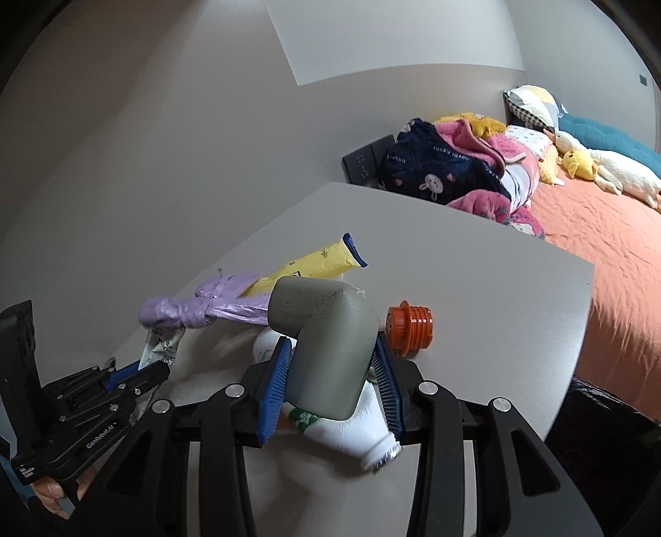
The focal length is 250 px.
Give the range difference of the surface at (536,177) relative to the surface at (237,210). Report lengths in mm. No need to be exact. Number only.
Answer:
187
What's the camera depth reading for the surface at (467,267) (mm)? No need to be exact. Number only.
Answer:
244
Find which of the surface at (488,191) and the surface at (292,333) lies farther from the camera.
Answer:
surface at (488,191)
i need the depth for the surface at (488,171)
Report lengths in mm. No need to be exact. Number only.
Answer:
384
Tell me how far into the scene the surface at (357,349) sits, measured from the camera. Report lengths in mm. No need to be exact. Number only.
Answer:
98
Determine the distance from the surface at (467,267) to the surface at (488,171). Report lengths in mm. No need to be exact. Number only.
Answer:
280
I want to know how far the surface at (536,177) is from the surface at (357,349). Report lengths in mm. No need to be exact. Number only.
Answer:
916
